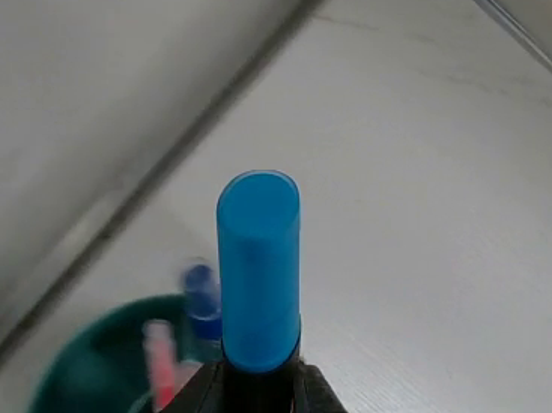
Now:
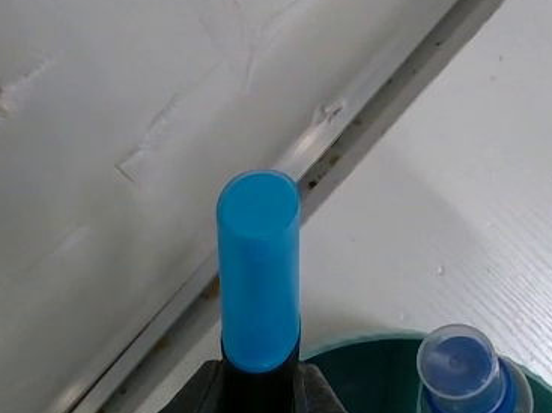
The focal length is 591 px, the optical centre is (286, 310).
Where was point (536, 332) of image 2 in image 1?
hidden
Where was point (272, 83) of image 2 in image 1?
[75, 156]
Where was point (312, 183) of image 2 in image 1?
[105, 236]
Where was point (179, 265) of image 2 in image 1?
[2, 297]
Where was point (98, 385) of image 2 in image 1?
out of view
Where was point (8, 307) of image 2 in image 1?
out of view
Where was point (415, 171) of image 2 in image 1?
[179, 223]
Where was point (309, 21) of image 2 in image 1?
[97, 118]
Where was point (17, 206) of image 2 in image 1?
out of view
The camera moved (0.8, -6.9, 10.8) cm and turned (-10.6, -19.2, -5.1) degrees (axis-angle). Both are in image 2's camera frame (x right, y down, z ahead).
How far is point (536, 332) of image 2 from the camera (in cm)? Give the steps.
Same point in image 1: hidden, so can't triangulate
Depth ~ 27.5 cm
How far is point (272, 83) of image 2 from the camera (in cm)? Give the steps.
Same point in image 1: (75, 156)
Lens distortion: small
With the camera's turn undone = (75, 156) rotated by (10.6, 19.2, 5.1) degrees = (294, 34)
Shift in y = 34 - 83 = -49 px
Pixels from centre = 34 - 310 = -276 px
Depth = (focal length * move down - pixels from centre * move ahead) / shift = (591 * (-6.9) - (-276) * 10.8) / (-49) = (-4077.9 - (-2980.8)) / (-49) = -1097.1 / (-49) = 22.4 cm
